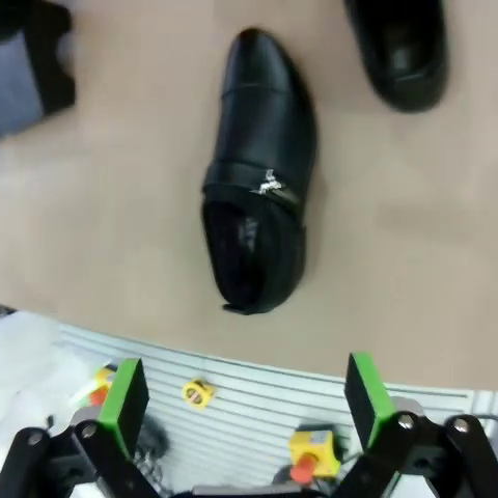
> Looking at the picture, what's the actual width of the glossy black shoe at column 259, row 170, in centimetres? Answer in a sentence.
Edge to edge, the glossy black shoe at column 259, row 170 spans 9cm.
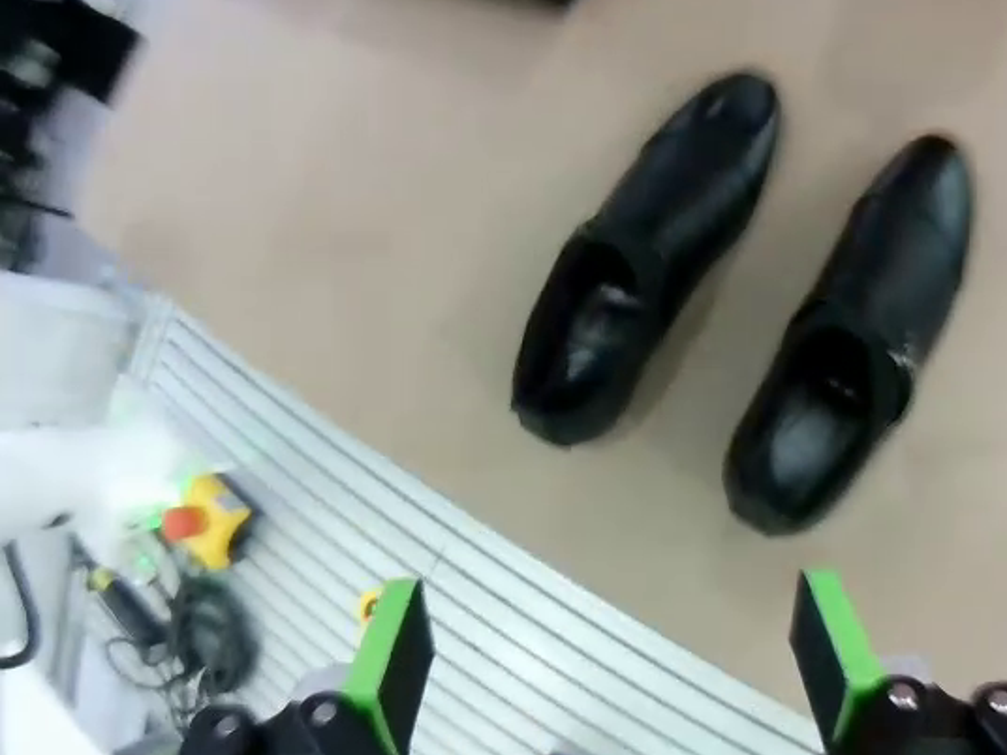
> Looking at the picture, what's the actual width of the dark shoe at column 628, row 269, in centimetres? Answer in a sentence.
Edge to edge, the dark shoe at column 628, row 269 spans 7cm.
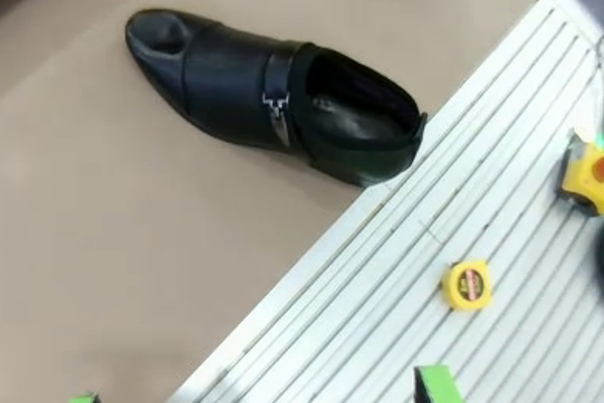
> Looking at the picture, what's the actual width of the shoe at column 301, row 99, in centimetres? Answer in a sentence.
Edge to edge, the shoe at column 301, row 99 spans 9cm.
